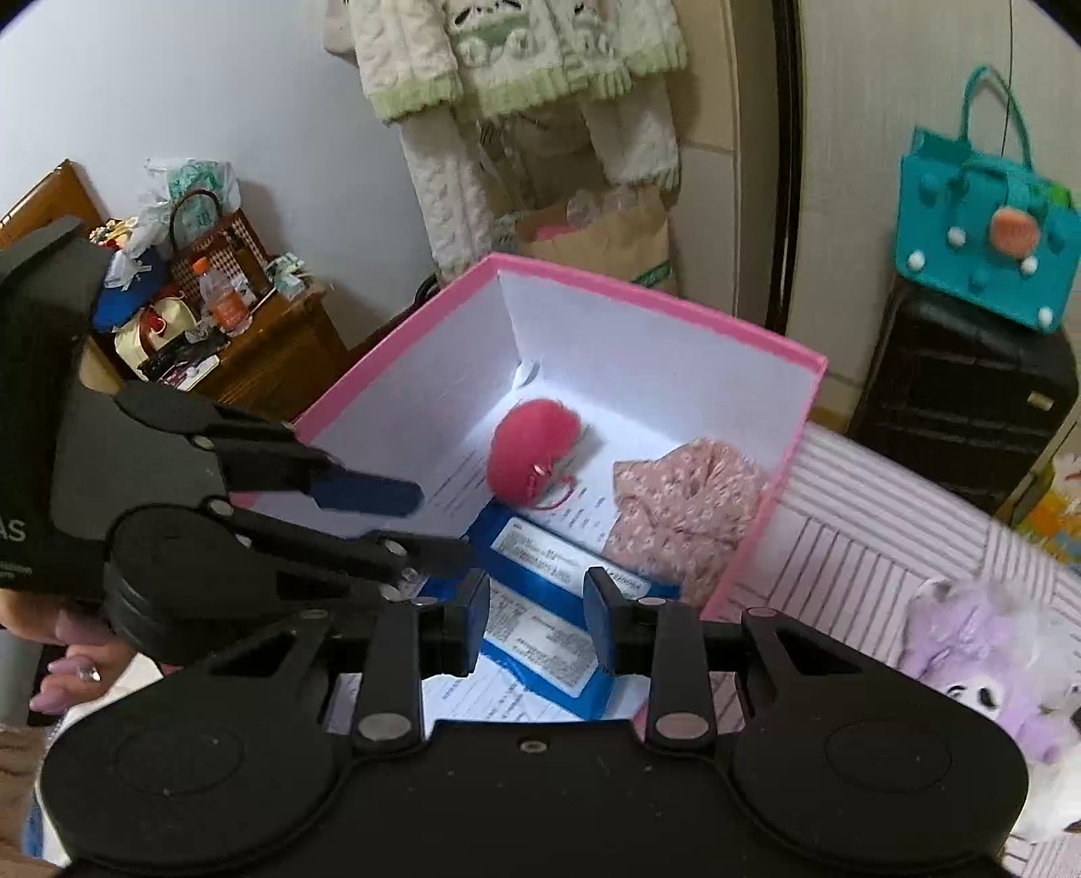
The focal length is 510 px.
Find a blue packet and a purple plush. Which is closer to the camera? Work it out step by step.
Blue packet: at (538, 638), depth ≈ 24.5 cm
Purple plush: at (940, 656), depth ≈ 17.4 cm
Depths: 17.4 < 24.5
Closer to the camera: purple plush
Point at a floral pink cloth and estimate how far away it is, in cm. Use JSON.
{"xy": [688, 507], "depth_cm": 25.0}
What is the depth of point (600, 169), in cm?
101.6
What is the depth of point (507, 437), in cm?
28.7
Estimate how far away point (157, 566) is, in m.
0.10
